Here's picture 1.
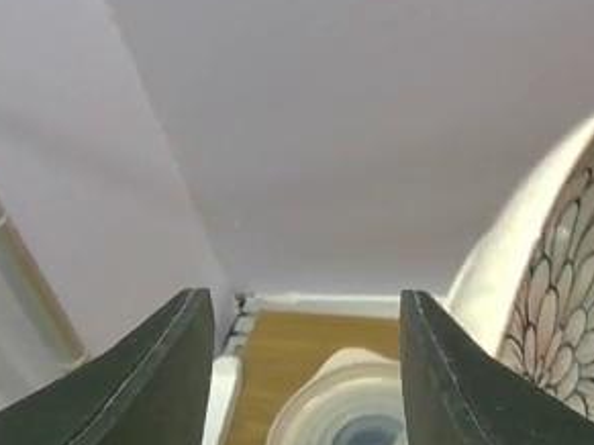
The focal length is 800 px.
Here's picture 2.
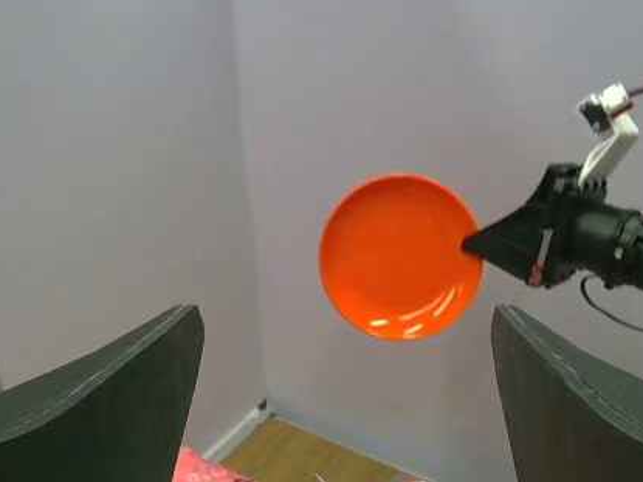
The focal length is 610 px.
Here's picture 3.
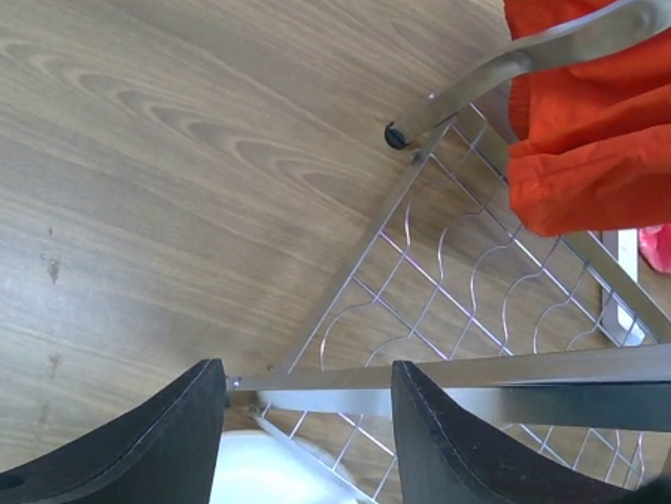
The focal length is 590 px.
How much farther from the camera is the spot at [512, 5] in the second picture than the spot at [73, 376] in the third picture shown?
29.2 centimeters
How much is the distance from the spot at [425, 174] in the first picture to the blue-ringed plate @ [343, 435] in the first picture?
26.0 centimeters
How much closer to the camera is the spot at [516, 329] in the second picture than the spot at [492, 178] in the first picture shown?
62.4 centimeters
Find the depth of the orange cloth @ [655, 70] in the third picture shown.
36.2 centimeters
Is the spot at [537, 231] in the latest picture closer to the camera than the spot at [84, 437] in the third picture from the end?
no
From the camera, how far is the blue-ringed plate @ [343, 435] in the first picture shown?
75.3 centimeters
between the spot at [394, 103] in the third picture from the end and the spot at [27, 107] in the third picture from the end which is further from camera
the spot at [394, 103] in the third picture from the end
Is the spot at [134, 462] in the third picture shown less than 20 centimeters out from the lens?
yes
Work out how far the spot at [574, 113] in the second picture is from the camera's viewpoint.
66.0 centimeters
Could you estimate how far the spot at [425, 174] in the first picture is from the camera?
76.8 centimeters
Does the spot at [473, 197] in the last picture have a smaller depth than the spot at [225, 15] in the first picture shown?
yes
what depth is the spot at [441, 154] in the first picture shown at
74.5 centimeters
